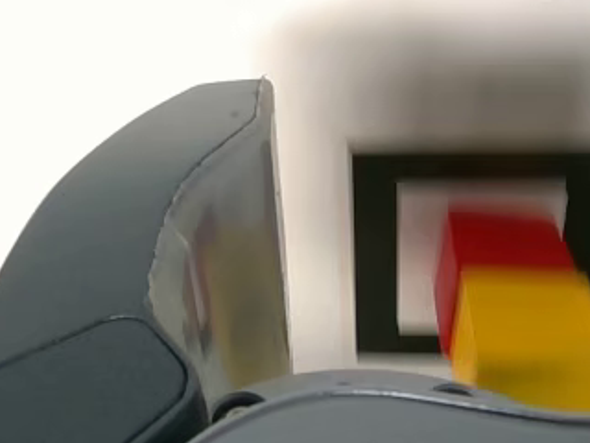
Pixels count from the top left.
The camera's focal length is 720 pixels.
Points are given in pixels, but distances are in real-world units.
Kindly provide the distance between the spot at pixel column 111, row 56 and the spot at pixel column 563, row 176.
~17.0 centimeters.

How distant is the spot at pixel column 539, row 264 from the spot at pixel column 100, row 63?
~17.0 centimeters.

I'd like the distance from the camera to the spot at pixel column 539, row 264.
~25.0 centimeters.

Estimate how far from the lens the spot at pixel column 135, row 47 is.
~25.2 centimeters.

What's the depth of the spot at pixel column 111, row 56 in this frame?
~25.4 centimeters.

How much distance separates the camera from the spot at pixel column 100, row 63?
~25.6 centimeters.

